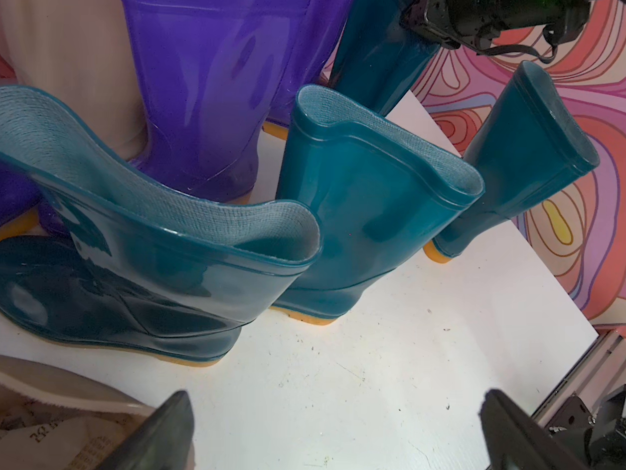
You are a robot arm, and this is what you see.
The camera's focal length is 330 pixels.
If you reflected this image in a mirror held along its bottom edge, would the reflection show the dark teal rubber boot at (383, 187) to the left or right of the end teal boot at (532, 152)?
Left

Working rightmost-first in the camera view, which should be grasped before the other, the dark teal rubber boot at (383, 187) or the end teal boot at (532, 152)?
The end teal boot

